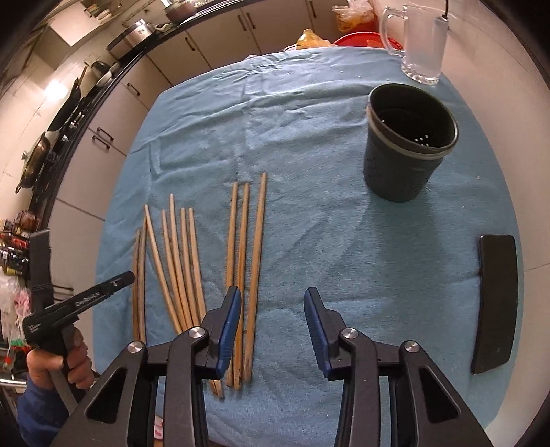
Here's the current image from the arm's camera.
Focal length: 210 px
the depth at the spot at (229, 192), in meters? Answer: 0.259 m
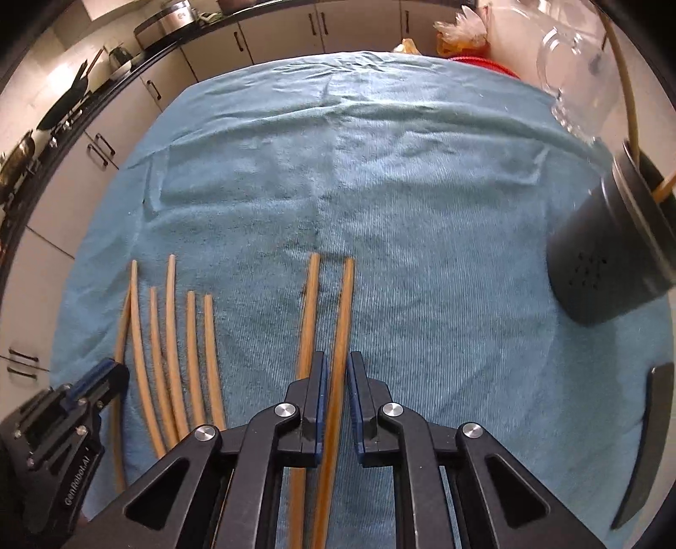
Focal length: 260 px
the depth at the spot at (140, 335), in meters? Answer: 0.145 m
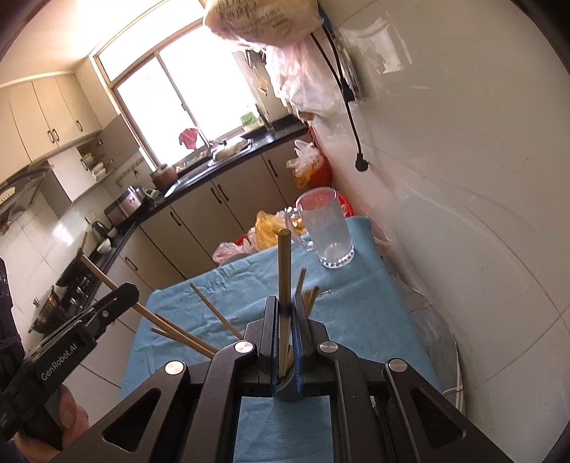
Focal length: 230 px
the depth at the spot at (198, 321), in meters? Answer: 0.491 m
